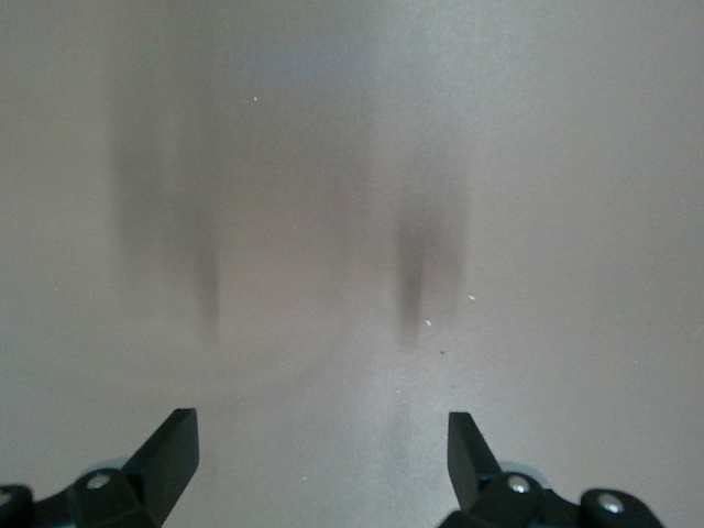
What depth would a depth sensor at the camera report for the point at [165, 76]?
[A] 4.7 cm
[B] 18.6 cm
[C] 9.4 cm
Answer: B
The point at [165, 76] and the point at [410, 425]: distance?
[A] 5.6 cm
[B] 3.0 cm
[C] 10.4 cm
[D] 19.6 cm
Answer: D
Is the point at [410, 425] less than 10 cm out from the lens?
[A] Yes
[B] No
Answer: B
